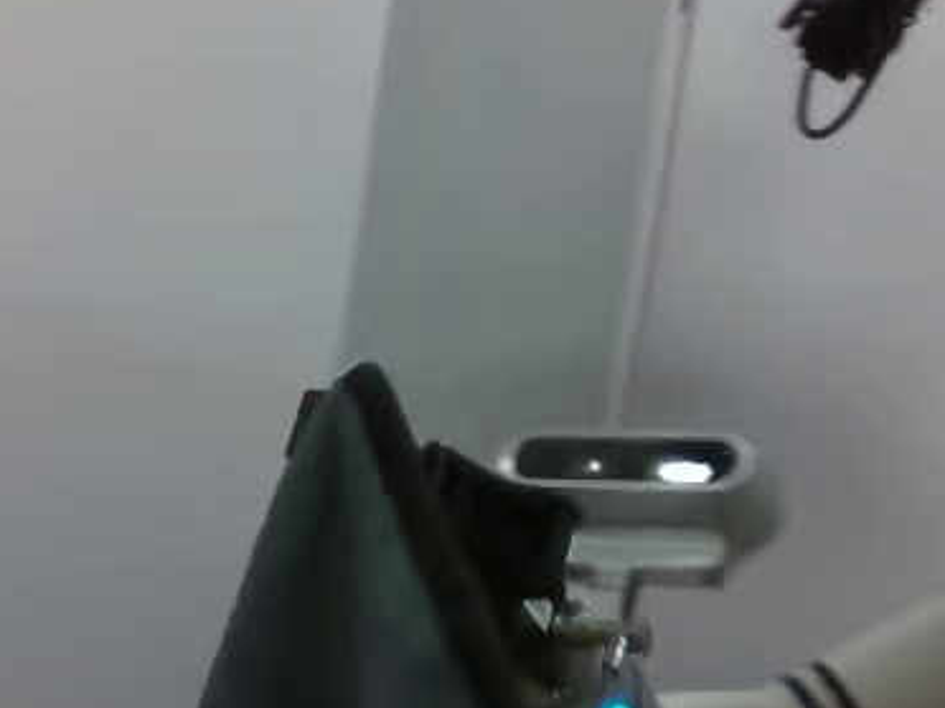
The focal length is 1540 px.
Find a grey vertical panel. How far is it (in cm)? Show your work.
Location: (522, 150)
Edge pixels: (378, 118), (644, 160)
Span in the image = sqrt((644 - 378)^2 + (160 - 118)^2) = 269 px
Real span ≈ 16.9 cm
Depth = focal length * real span / span in the image = 1540 * 16.9 / 269 = 96.8 cm
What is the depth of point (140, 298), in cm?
86.7
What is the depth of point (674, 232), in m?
0.958
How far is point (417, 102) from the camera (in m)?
0.905
